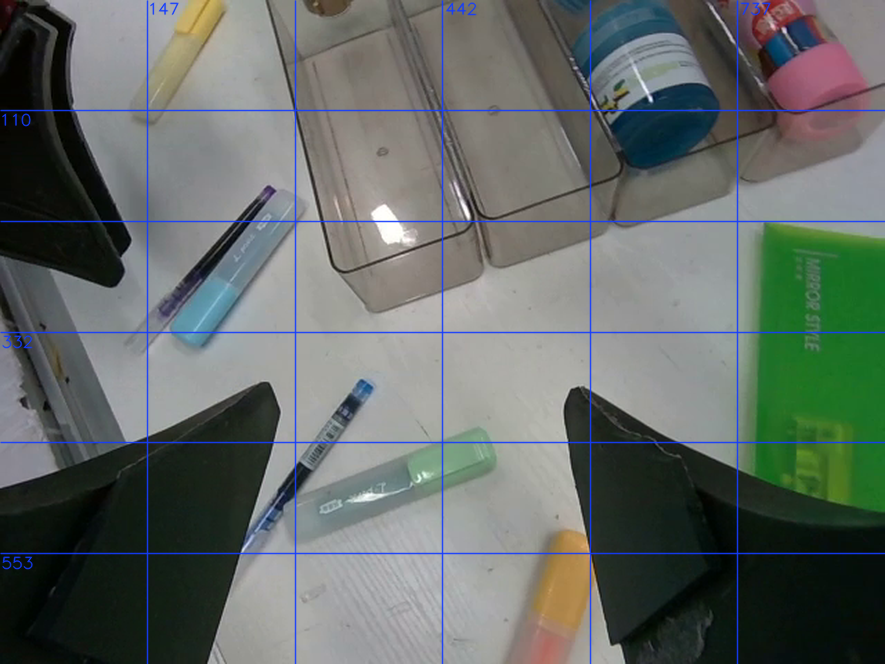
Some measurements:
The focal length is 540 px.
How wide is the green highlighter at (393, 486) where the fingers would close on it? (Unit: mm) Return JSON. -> {"value_mm": 23}
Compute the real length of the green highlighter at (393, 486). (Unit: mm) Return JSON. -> {"value_mm": 119}
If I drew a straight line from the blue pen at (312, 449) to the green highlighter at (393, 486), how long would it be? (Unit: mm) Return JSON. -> {"value_mm": 54}
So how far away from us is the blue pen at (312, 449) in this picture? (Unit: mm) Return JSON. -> {"value_mm": 305}
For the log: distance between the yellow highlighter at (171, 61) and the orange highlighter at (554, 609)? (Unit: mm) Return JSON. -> {"value_mm": 463}
